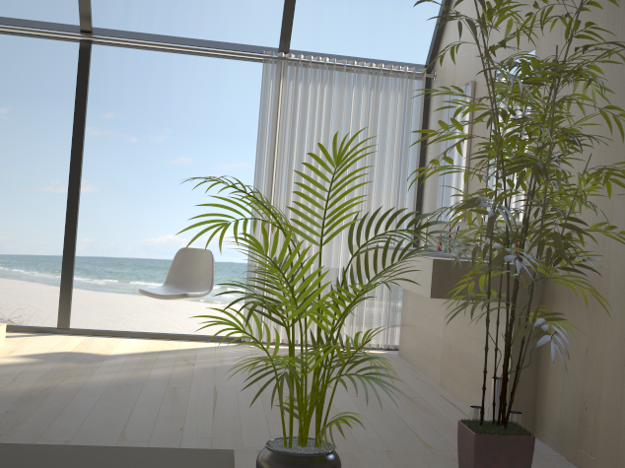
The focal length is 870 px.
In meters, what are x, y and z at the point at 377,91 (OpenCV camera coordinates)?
(0.47, -1.05, 6.35)

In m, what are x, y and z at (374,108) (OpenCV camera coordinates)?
(0.45, -0.92, 6.38)

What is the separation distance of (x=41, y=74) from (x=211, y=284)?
36.8 ft

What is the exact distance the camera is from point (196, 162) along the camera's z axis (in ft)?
54.2

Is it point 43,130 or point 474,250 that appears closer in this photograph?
point 474,250

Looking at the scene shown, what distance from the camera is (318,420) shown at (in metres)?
2.66

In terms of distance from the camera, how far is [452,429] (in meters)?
3.96

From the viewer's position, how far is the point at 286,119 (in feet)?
20.5

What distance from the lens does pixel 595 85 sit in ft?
9.34

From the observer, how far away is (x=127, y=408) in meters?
4.01

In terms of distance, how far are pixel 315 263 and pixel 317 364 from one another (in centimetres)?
373

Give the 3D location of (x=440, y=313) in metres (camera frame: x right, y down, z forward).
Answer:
(0.77, 0.48, 5.20)

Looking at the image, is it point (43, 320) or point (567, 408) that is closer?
point (567, 408)

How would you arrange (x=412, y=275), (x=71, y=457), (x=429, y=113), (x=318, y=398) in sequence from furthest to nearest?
(x=429, y=113)
(x=412, y=275)
(x=71, y=457)
(x=318, y=398)

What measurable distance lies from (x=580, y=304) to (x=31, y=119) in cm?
1392

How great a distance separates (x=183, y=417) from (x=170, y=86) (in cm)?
1319

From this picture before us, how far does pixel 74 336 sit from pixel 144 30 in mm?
11173

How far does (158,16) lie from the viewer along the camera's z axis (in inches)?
645

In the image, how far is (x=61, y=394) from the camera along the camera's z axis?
4221mm

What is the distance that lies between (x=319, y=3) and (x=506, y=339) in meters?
14.5

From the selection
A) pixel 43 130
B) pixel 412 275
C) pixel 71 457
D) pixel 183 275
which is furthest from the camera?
pixel 43 130

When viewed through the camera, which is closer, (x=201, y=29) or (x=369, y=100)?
(x=369, y=100)

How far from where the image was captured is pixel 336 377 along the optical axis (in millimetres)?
2610
